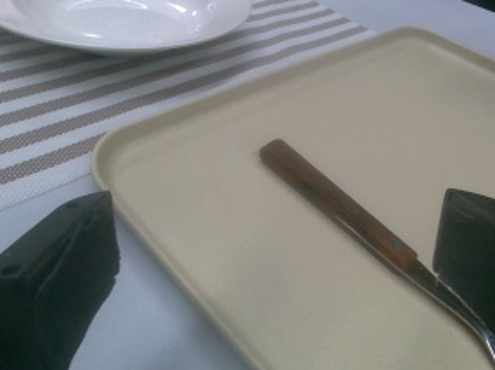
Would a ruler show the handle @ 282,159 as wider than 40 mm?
no

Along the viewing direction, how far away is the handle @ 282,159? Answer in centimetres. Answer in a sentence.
Measured from the camera, the handle @ 282,159 is 20.9 cm away.

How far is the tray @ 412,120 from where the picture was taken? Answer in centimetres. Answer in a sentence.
The camera is separated from the tray @ 412,120 by 27.5 cm.

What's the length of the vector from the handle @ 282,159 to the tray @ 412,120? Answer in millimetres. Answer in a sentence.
distance from the handle @ 282,159 to the tray @ 412,120 is roughly 128 mm

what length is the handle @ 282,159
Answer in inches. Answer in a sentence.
The longest visible dimension of the handle @ 282,159 is 3.8 in.

